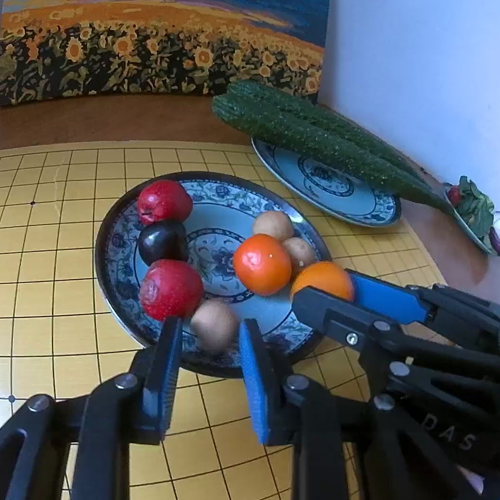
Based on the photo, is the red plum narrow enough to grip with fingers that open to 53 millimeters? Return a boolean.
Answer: True
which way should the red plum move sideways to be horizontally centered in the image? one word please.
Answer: Right.
